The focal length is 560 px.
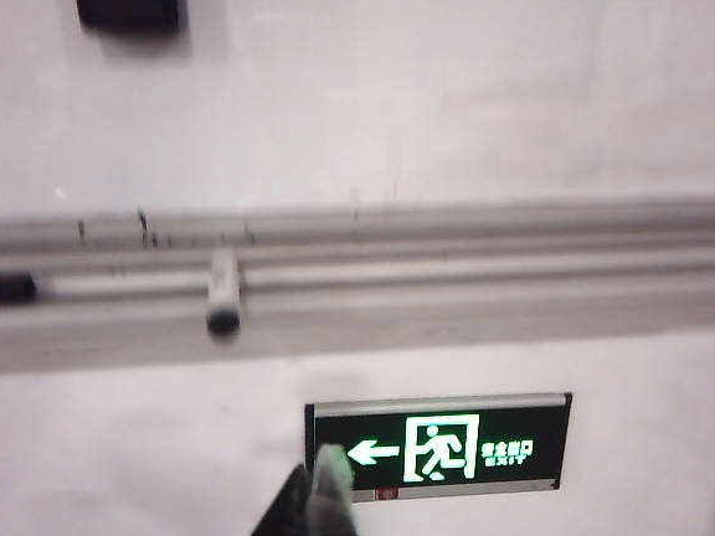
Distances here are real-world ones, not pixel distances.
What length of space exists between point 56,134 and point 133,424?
19.9 centimetres

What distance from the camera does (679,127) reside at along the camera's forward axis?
0.368 m

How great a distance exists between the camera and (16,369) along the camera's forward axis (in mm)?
367

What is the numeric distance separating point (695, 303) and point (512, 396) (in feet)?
0.484

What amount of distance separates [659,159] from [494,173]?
112 mm

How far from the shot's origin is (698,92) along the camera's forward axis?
1.183 feet

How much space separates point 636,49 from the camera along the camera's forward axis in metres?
0.346

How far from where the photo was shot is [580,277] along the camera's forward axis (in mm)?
366

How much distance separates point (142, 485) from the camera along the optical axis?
16.38 inches

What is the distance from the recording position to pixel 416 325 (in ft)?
1.286

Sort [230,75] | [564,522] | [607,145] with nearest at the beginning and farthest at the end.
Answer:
[230,75] < [607,145] < [564,522]

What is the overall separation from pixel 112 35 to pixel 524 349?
0.332m

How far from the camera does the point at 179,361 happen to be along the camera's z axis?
37.9cm

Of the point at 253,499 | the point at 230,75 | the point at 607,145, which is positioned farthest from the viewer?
the point at 253,499

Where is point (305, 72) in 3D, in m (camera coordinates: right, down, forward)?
(-0.030, -0.115, 0.330)

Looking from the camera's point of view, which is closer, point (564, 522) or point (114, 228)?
point (114, 228)

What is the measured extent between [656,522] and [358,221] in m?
0.384

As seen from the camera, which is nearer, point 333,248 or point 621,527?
point 333,248

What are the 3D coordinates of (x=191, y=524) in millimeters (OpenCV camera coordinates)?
(-127, 196, 436)

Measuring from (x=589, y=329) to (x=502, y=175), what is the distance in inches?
5.24

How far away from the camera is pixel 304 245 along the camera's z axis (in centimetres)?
36.7

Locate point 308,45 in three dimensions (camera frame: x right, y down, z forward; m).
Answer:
(-0.028, -0.128, 0.325)

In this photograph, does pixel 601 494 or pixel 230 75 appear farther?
pixel 601 494
